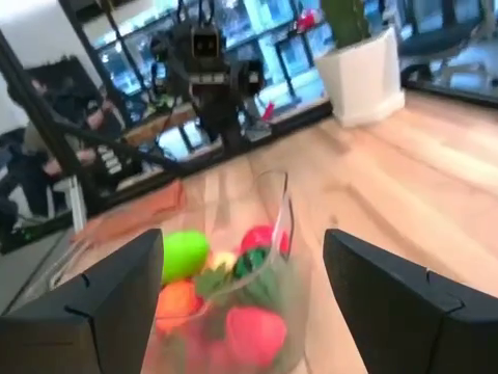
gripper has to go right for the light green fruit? no
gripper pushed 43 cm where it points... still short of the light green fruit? no
